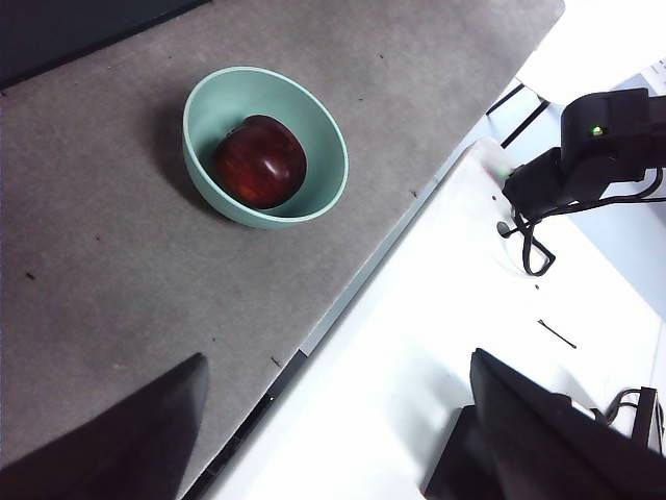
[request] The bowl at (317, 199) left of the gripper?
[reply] yes
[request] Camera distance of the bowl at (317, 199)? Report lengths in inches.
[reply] about 13.9 inches
